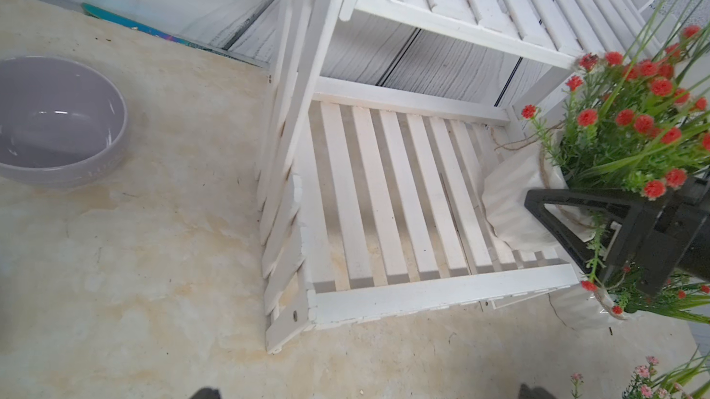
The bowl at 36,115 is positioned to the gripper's left.
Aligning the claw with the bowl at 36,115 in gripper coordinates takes 30.3 cm to the left and 2.9 cm up.
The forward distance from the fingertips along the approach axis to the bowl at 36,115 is 24.4 cm.
